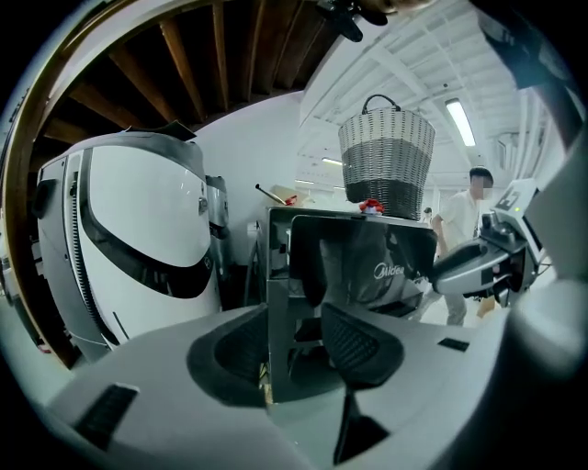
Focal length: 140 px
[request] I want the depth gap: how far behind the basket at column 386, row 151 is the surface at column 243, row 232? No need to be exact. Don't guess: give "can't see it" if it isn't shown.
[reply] About 1.2 m.
